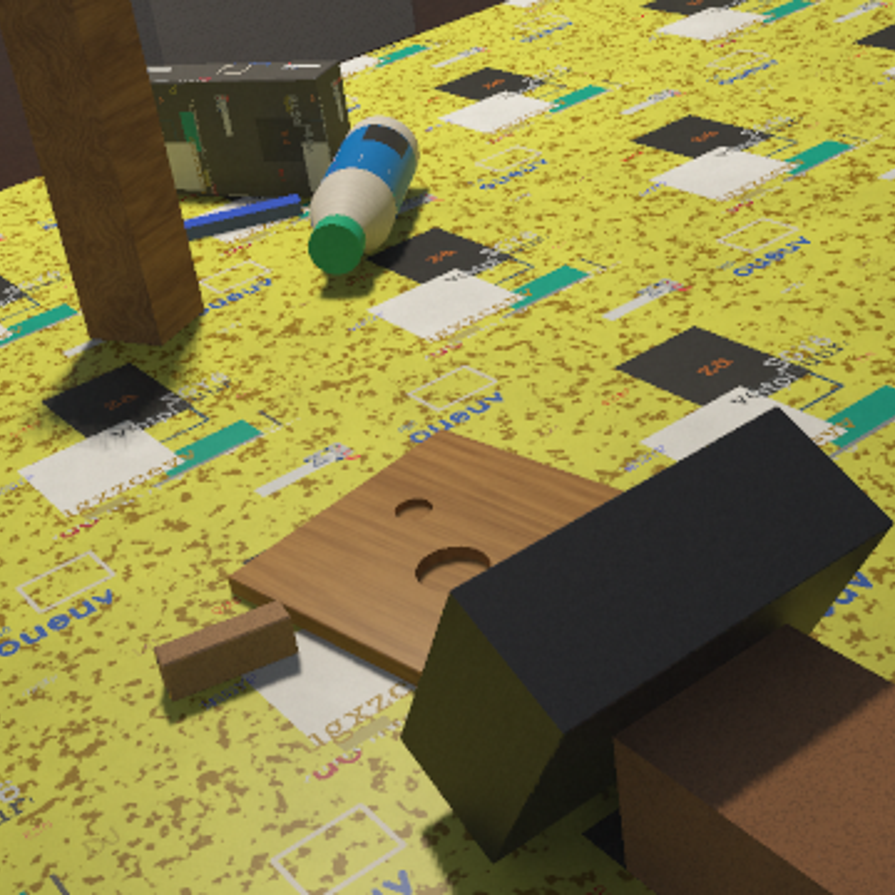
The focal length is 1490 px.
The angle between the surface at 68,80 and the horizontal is 90°.
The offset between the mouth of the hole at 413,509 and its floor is 0.004 metres.
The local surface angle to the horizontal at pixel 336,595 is 0°.
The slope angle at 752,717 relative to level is 0°.
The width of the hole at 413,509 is 0.016 metres.
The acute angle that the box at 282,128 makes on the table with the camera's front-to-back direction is 63°.
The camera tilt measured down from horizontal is 31°.
